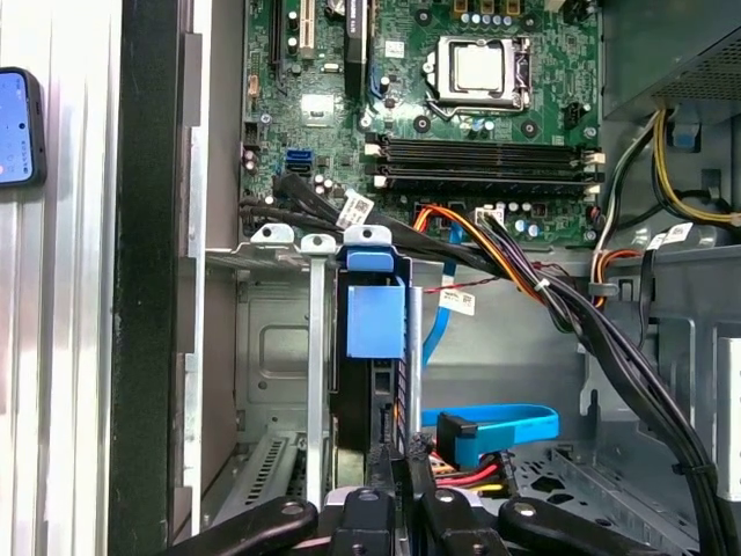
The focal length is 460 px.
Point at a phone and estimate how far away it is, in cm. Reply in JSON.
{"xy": [21, 121], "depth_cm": 29.8}
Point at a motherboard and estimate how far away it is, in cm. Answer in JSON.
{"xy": [459, 104], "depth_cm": 31.0}
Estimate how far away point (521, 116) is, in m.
0.314
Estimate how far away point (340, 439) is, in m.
0.170
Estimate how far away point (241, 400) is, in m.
0.312
